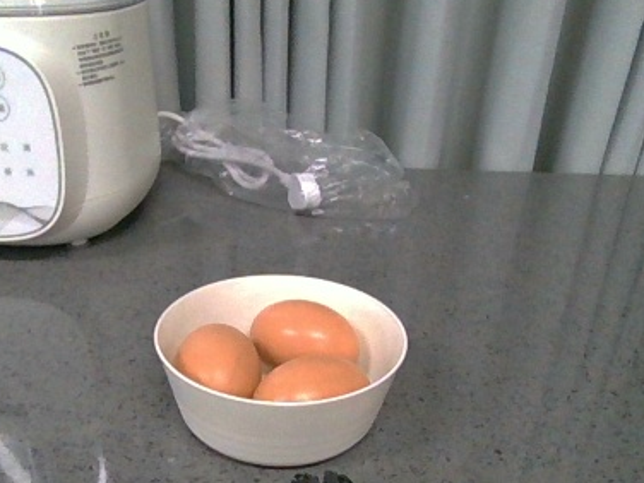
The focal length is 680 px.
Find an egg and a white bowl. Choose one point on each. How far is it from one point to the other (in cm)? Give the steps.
Egg: at (302, 379), depth: about 29.5 cm
White bowl: at (264, 434), depth: about 28.9 cm
Difference across the image: about 2.8 cm
Depth difference = 29.5 - 28.9 = 0.6 cm
Total distance = sqrt(difference across the image^2 + depth difference^2) = sqrt(2.8^2 + 0.6^2) = 2.9 cm
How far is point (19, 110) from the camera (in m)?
0.432
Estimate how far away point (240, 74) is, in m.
0.677
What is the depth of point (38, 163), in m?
0.449
